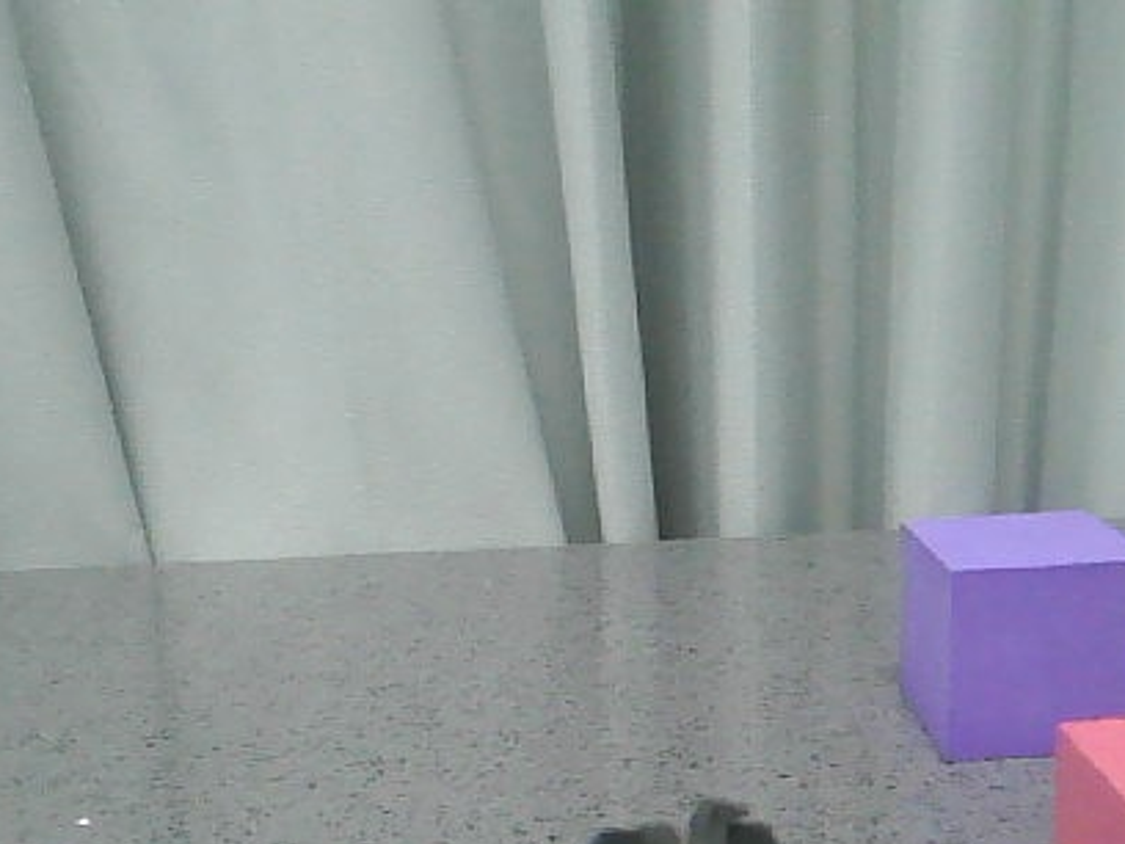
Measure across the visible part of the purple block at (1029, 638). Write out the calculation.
Real size ≈ 7.7 cm
Endpoints: (1029, 514), (1029, 754)
Apparent size = 754 - 514 = 240 px
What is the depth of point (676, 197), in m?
0.634
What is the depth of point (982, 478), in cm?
67.0
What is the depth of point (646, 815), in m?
0.377
